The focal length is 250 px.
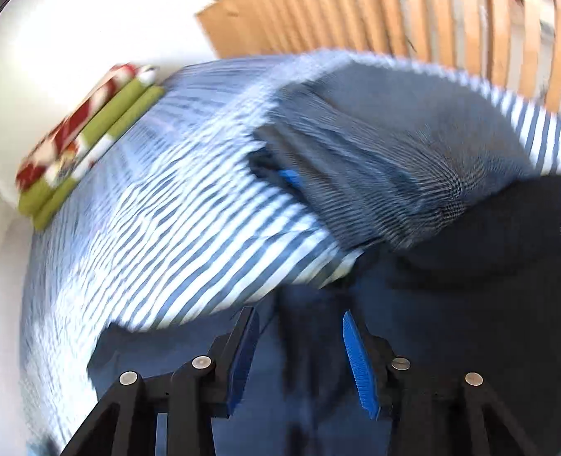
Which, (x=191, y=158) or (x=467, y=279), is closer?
(x=467, y=279)

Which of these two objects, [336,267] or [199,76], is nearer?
[336,267]

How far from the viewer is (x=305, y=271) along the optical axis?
0.20m

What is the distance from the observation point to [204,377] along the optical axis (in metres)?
0.06

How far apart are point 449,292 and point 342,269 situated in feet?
0.26

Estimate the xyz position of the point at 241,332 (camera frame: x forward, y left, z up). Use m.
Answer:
(0.087, 0.015, -0.037)

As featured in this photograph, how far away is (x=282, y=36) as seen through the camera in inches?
25.85

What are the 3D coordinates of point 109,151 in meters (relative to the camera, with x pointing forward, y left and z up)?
(0.726, 0.598, 0.278)

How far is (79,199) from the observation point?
59.8 cm

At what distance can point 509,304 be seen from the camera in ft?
0.36

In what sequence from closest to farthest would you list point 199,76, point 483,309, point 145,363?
point 483,309 < point 145,363 < point 199,76

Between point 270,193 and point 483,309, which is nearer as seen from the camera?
point 483,309

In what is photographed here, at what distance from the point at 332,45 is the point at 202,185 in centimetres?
54.4

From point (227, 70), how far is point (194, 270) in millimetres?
675

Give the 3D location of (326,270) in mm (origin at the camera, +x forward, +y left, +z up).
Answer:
(190, -35, -32)

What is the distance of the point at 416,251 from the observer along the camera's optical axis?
162 mm

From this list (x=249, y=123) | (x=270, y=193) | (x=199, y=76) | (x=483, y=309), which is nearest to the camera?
(x=483, y=309)

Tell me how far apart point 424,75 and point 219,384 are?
406 millimetres

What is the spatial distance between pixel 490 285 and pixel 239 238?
213 mm

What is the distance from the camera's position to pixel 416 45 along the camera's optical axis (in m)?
0.36

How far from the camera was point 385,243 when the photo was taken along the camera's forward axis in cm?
17.4

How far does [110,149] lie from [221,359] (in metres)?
0.94

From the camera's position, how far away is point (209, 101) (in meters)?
0.52
